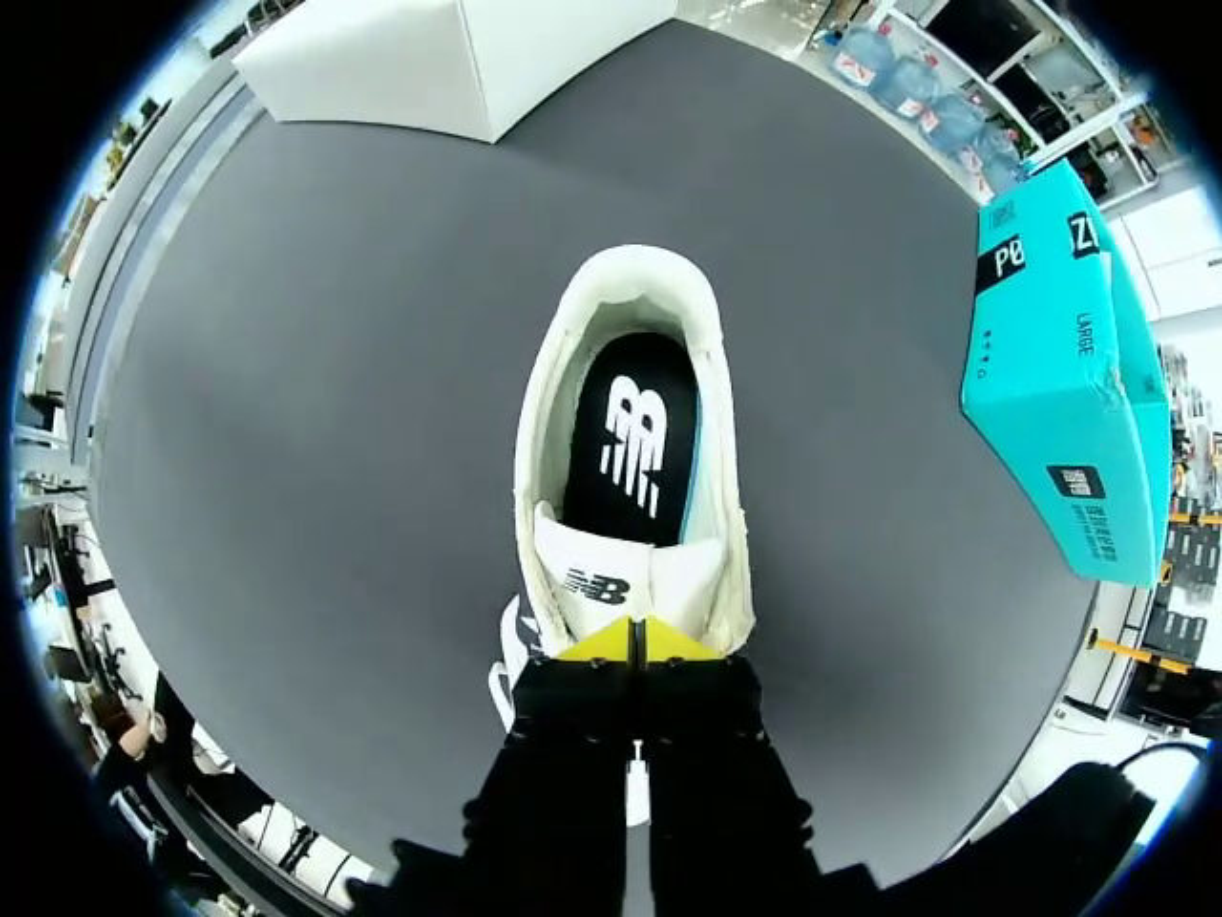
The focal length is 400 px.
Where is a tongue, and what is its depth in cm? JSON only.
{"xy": [604, 577], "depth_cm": 11.4}
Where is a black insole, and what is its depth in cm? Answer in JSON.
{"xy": [638, 392], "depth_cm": 15.2}
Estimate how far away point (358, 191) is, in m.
0.20
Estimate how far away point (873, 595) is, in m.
0.23
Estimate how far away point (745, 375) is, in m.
0.23
